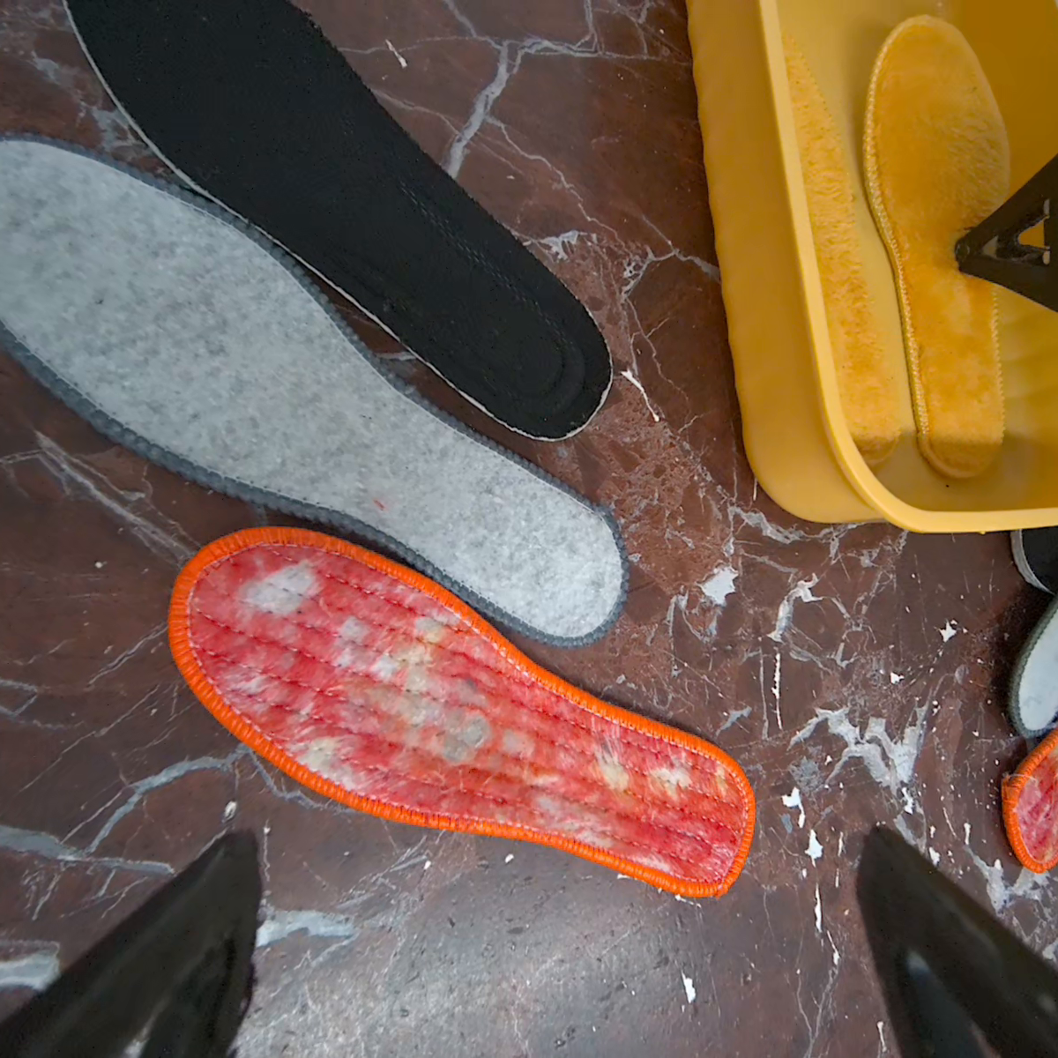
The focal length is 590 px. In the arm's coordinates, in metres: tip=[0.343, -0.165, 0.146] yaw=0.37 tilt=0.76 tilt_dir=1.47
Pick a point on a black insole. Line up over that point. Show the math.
Black insole: at (251, 104)
Going straight down, the gripper lands at: (420, 748)
Offset right in the image ~ -0.072 m
Offset up in the image ~ 0.215 m
Image right, in the arm's axes = (cos(yaw), sin(yaw)) = (cos(0.37), sin(0.37)) = (0.932, 0.362)
Image up, in the arm's axes = (-sin(yaw), cos(yaw)) = (-0.362, 0.932)
Move = offset right * image right + offset up * image up = -0.072 * (0.932, 0.362) + 0.215 * (-0.362, 0.932) = (-0.145, 0.174) m
Goal = tip + move = (0.343, -0.165) + (-0.145, 0.174) = (0.198, 0.009) m
Distance to move = sqrt((-0.145)**2 + 0.174**2) = 0.226 m
Already lined up (within 0.02 m)? 0.226 >= 0.02, so no
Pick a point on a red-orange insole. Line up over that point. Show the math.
Red-orange insole: at (346, 666)
Going straight down, the gripper lands at: (420, 748)
Offset right in the image ~ -0.027 m
Offset up in the image ~ 0.027 m
Image right, in the arm's axes = (cos(yaw), sin(yaw)) = (cos(0.37), sin(0.37)) = (0.932, 0.362)
Image up, in the arm's axes = (-sin(yaw), cos(yaw)) = (-0.362, 0.932)
Move = offset right * image right + offset up * image up = -0.027 * (0.932, 0.362) + 0.027 * (-0.362, 0.932) = (-0.035, 0.015) m
Goal = tip + move = (0.343, -0.165) + (-0.035, 0.015) = (0.308, -0.150) m
Distance to move = sqrt((-0.035)**2 + 0.015**2) = 0.038 m
Already lined up (within 0.02 m)? 0.038 >= 0.02, so no
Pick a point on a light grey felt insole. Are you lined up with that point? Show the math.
Light grey felt insole: at (145, 306)
Going straight down, the gripper lands at: (420, 748)
Offset right in the image ~ -0.096 m
Offset up in the image ~ 0.136 m
Image right, in the arm's axes = (cos(yaw), sin(yaw)) = (cos(0.37), sin(0.37)) = (0.932, 0.362)
Image up, in the arm's axes = (-sin(yaw), cos(yaw)) = (-0.362, 0.932)
Move = offset right * image right + offset up * image up = -0.096 * (0.932, 0.362) + 0.136 * (-0.362, 0.932) = (-0.139, 0.092) m
Goal = tip + move = (0.343, -0.165) + (-0.139, 0.092) = (0.204, -0.073) m
Distance to move = sqrt((-0.139)**2 + 0.092**2) = 0.167 m
Lined up (within 0.02 m)? 0.167 >= 0.02, so no
